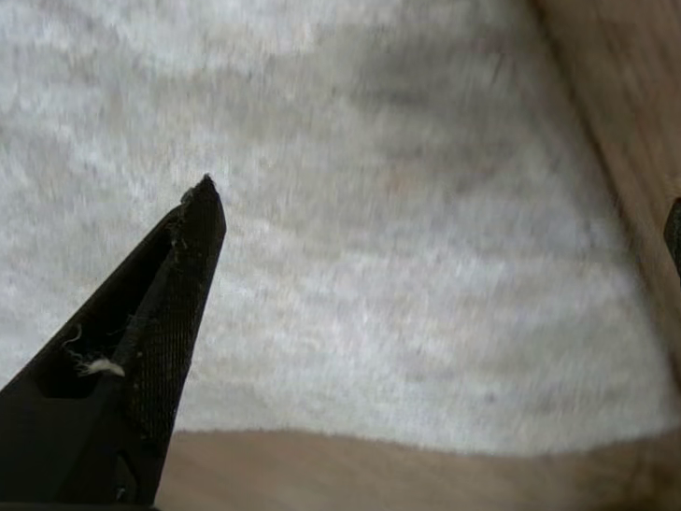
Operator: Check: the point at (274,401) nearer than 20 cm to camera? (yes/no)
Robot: No
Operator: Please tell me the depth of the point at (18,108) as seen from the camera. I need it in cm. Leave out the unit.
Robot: 20.0
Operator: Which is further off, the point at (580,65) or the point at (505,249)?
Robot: point at (505,249)
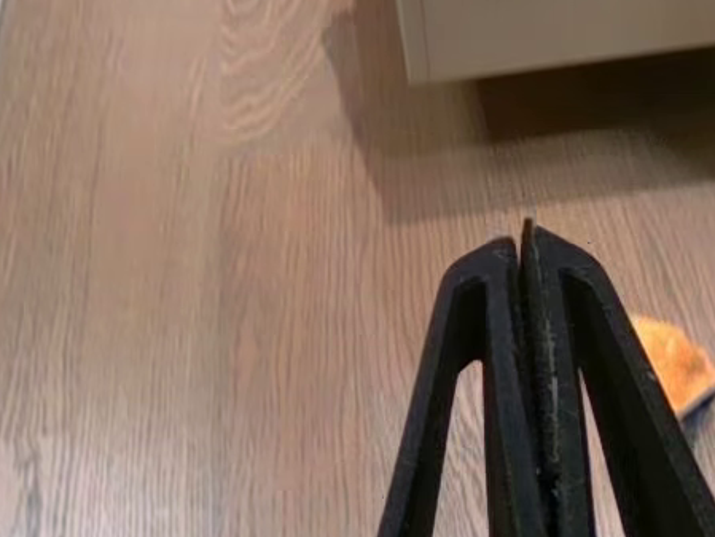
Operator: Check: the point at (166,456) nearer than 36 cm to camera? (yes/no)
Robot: No
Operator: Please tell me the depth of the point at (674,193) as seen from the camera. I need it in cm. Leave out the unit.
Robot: 96.8
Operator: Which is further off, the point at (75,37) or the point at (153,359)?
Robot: point at (75,37)
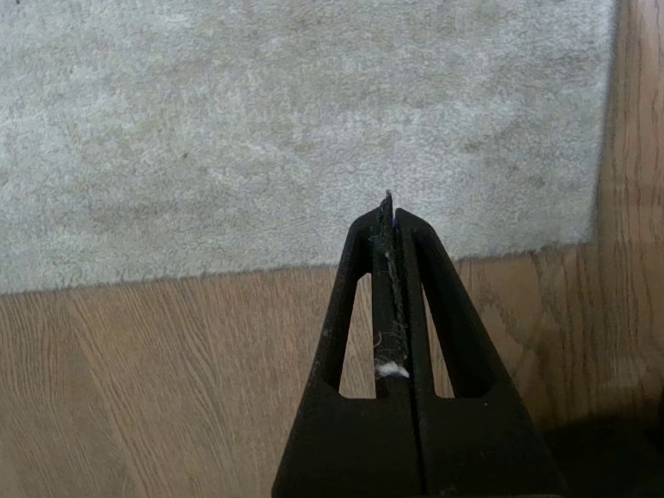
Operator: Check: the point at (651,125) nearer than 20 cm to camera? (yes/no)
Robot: No
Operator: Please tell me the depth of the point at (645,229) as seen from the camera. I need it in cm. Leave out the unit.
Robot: 47.4
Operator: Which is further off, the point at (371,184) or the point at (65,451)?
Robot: point at (65,451)
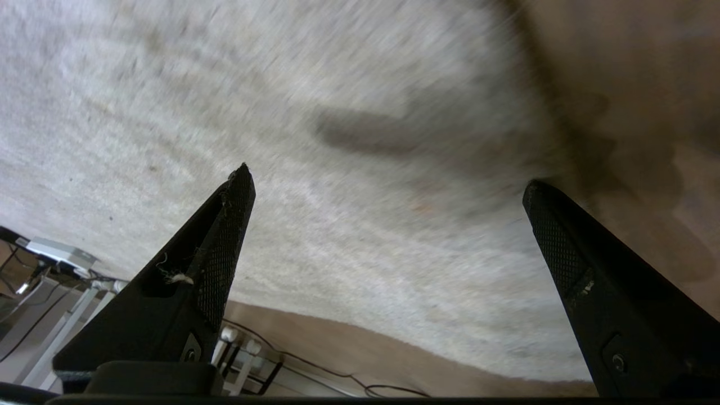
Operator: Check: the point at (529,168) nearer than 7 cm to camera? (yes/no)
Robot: No
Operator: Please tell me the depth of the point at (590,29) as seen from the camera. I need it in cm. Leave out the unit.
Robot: 8.7
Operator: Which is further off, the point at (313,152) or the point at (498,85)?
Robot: point at (313,152)
